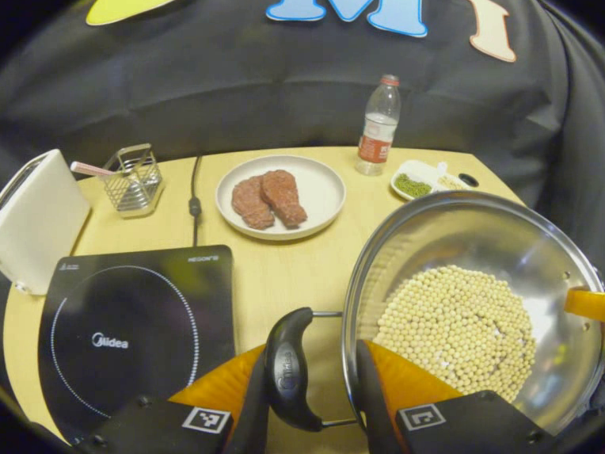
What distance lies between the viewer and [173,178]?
46.6cm

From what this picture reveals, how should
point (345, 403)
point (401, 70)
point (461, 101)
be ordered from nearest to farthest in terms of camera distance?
point (345, 403) → point (401, 70) → point (461, 101)

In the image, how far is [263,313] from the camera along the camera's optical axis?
274 mm

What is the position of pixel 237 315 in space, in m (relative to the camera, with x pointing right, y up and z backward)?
(-0.075, -0.116, -0.269)

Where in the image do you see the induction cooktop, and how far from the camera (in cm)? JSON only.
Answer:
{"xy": [135, 336], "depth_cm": 18.2}

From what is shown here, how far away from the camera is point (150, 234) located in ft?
1.17

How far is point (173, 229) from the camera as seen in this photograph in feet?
1.20

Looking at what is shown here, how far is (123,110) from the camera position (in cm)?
37.5

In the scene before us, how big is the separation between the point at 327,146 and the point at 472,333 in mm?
526

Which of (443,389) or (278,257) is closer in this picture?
(443,389)

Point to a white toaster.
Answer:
[30,220]

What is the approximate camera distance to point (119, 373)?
0.15 meters

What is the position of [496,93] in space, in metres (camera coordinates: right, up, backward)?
(0.527, 0.428, -0.441)

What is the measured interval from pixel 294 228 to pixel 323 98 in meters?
0.33

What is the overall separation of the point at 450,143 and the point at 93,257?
2.773 ft

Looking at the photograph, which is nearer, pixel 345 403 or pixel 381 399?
pixel 381 399

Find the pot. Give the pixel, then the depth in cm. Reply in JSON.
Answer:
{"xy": [477, 295], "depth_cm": 20.2}

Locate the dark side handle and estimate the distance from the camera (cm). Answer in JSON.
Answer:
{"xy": [287, 365], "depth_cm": 10.6}

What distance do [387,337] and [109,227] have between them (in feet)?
1.55

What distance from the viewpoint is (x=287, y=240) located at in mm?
360

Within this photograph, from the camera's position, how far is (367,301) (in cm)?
17.4
